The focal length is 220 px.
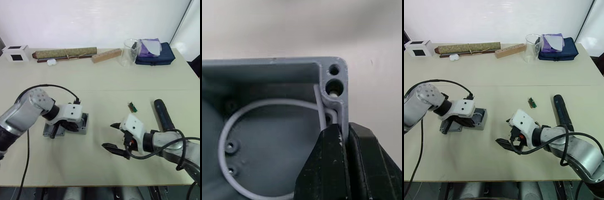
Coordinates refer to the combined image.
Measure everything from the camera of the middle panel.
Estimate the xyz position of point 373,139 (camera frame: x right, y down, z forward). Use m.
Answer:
(0.025, 0.014, 0.074)

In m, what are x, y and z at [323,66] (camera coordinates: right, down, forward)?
(0.008, -0.013, 0.084)

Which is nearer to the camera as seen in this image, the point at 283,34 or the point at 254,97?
the point at 254,97

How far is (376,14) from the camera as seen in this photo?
14.3 centimetres

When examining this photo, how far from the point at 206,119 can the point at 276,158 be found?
40 millimetres

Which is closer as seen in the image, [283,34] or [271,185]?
[271,185]

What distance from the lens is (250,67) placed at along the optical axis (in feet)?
0.293

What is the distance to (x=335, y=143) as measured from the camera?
7.4 centimetres

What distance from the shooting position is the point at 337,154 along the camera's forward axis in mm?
69

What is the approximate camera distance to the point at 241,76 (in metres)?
0.101

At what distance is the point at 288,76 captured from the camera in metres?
0.102

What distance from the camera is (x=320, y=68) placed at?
0.084 metres

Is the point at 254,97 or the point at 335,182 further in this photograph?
the point at 254,97

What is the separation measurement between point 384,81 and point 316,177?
0.307ft

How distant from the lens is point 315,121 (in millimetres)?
117

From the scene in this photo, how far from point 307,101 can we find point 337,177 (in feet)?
0.198
